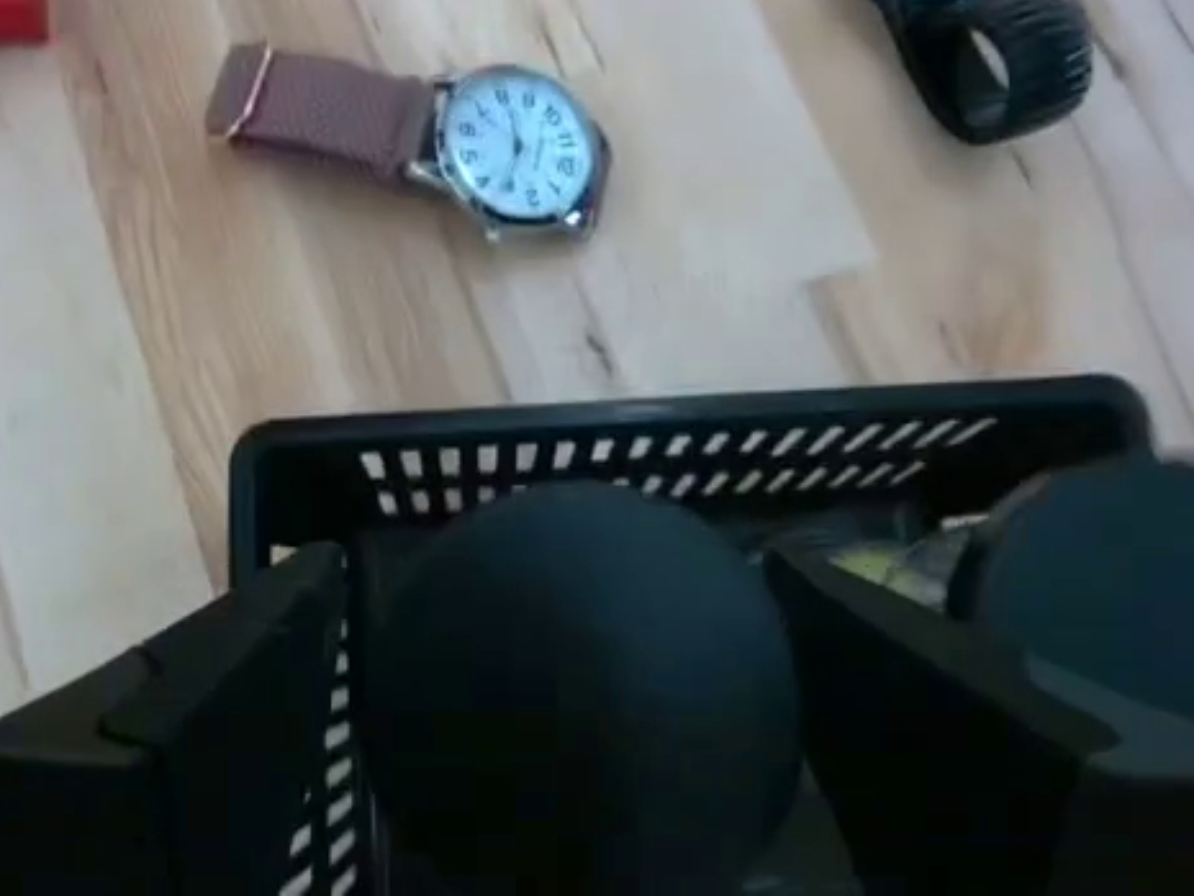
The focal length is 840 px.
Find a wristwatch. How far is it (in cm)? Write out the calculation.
Position in the image: (484, 134)
Edges: (224, 59), (604, 185)
Apparent size = sqrt((604 - 224)^2 + (185 - 59)^2) = 400 px
Actual size ≈ 9.4 cm
Depth = focal length * actual size / apparent size = 840 * 9.4 / 400 = 19.7 cm
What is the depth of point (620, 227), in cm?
20.4
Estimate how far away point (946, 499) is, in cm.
17.8
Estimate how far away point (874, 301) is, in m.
0.201
